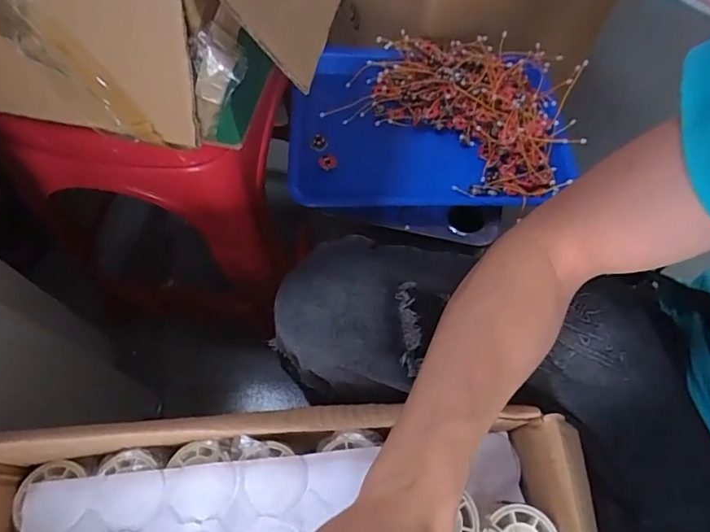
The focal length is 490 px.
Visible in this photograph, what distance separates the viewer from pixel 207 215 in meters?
0.55

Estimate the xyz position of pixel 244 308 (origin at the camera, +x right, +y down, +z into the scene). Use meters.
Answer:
(-0.158, 0.062, 0.720)

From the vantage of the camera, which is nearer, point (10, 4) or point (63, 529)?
point (10, 4)

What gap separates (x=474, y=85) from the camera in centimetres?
61.4

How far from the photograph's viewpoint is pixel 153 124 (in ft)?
1.20

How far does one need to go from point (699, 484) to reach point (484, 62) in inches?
20.56

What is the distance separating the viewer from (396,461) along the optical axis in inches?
10.34

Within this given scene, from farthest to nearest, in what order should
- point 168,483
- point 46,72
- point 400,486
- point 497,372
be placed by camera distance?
point 168,483, point 46,72, point 497,372, point 400,486

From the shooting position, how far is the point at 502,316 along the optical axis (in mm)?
310

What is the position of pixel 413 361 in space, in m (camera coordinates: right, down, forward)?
(0.043, 0.069, 0.354)

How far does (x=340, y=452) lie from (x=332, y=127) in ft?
1.27

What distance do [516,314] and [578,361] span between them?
118 mm

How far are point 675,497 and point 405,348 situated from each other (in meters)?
0.25

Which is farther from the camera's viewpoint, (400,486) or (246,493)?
(246,493)

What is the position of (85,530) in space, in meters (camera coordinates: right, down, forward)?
(-0.203, 0.201, 0.386)

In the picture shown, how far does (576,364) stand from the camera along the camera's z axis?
0.39 m

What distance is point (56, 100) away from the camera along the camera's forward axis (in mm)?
373

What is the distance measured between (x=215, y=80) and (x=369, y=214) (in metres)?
0.25

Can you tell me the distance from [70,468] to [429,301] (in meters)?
0.32

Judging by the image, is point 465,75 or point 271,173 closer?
point 465,75

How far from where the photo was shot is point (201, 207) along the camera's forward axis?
53.3 cm

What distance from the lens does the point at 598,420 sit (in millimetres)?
377

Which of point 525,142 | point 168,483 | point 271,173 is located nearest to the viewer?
point 168,483
